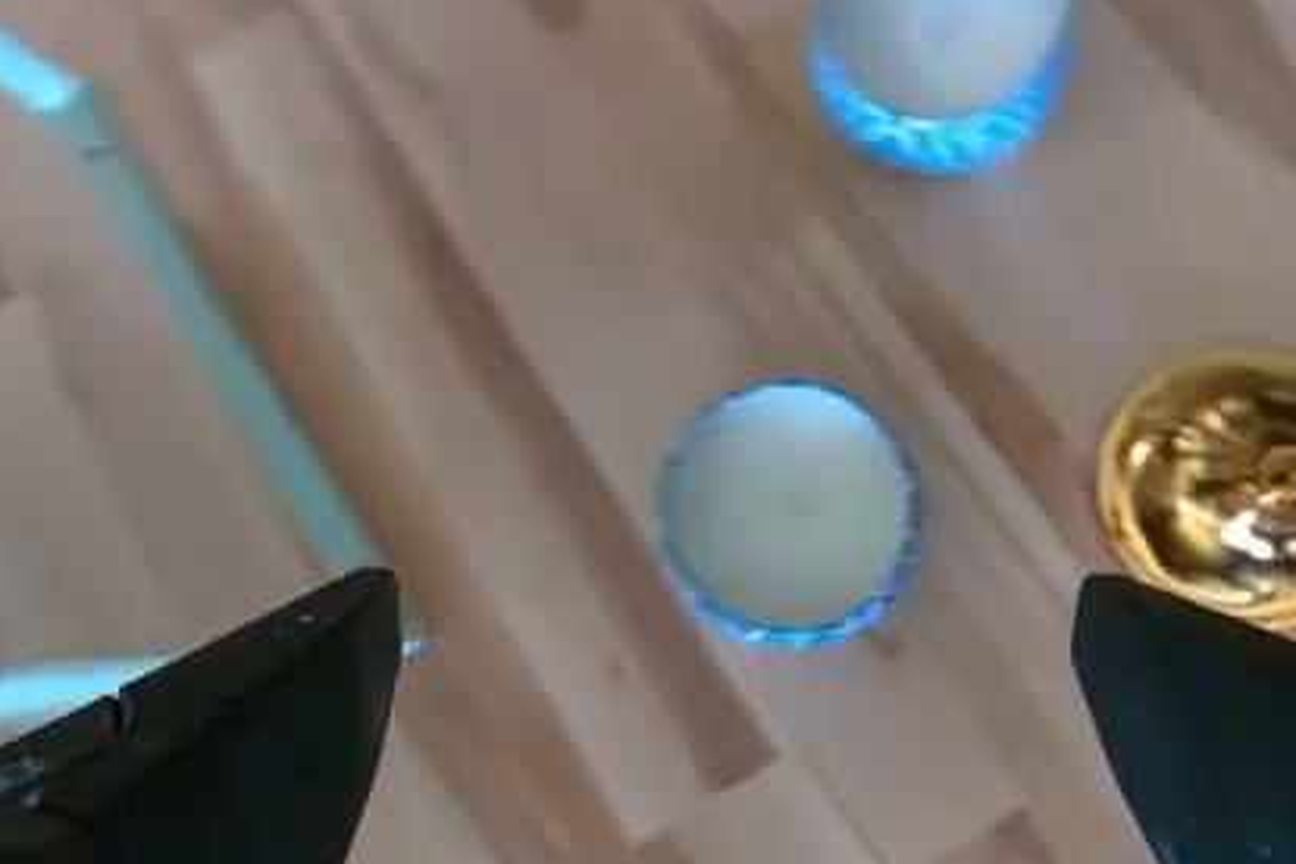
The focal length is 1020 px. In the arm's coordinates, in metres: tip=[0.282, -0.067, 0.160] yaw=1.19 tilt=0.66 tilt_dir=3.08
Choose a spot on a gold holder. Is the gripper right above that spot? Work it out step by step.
Gold holder: pixel (1247, 455)
Spot straight below the gripper: (844, 699)
Error right in the picture ≈ 0.095 m
Error up in the picture ≈ 0.052 m
Picture right, in the arm's axes = (cos(yaw), sin(yaw)) = (cos(1.19), sin(1.19)) = (0.372, 0.928)
Picture up, in the arm's axes = (-sin(yaw), cos(yaw)) = (-0.928, 0.372)
Move = error right * picture right + error up * picture up = 0.095 * (0.372, 0.928) + 0.052 * (-0.928, 0.372) = (-0.013, 0.108) m
Target = tip + move = (0.282, -0.067) + (-0.013, 0.108) = (0.269, 0.041) m
Length of the move = sqrt((-0.013)^2 + 0.108^2) = 0.109 m
Lined up (within 0.02 m)? 0.109 >= 0.02, so no
